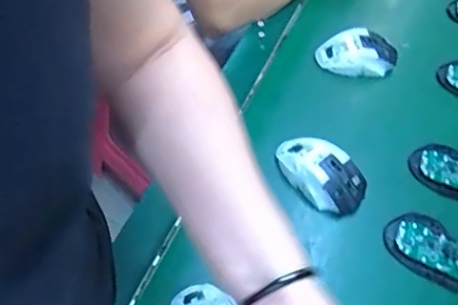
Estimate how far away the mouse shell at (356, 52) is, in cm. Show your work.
Edge pixels: (314, 52), (397, 55)
True span ~ 12.0 cm
Span in the image = sqrt((397 - 314)**2 + (55 - 52)**2) = 83 px
Focal length ~ 530 px
Depth = focal length * true span / span in the image = 530 * 12.0 / 83 = 76.6 cm
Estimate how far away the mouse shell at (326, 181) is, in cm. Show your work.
Edge pixels: (285, 140), (356, 210)
True span ~ 11.8 cm
Span in the image = sqrt((356 - 285)**2 + (210 - 140)**2) = 100 px
Depth = focal length * true span / span in the image = 530 * 11.8 / 100 = 62.5 cm
